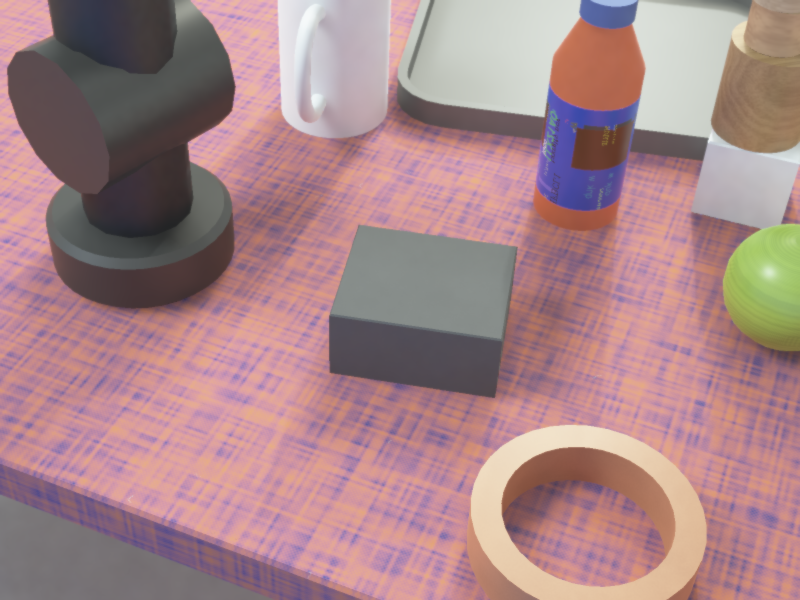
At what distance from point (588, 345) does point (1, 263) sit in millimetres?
326

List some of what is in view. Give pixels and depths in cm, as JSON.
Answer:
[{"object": "box", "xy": [422, 310], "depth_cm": 59.6}, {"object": "mug", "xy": [336, 65], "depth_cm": 73.8}]

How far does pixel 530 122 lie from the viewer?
0.773 metres

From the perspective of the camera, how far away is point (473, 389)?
1.995 feet

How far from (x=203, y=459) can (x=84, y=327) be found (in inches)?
4.50

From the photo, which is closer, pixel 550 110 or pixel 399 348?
pixel 399 348

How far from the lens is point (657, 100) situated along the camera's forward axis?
81.5 cm

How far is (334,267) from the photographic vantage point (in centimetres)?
68.1

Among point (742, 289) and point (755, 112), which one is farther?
point (755, 112)

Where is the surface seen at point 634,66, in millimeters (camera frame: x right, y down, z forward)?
(126, -125, 650)

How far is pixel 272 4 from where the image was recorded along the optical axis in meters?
0.898

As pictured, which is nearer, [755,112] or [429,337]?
[429,337]

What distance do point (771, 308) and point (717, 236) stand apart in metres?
0.114

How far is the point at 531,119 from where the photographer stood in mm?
771

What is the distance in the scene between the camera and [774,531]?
55.5 centimetres

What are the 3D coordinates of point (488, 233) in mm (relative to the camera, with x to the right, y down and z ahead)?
(52, -39, 708)

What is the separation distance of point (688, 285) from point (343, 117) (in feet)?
0.787

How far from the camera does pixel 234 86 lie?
618mm
